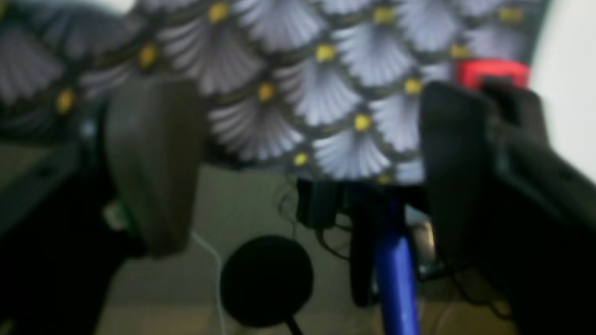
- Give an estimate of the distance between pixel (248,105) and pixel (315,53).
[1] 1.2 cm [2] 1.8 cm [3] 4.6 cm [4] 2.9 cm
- [4]
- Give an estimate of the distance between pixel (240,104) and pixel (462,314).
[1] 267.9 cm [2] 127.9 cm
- [2]
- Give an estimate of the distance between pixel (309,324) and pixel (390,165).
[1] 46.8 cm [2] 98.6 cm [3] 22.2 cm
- [2]
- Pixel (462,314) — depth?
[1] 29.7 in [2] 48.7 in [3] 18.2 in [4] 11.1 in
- [2]
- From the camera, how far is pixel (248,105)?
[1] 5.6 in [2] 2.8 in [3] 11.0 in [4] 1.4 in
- [1]
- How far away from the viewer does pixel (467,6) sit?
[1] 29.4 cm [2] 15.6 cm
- [2]
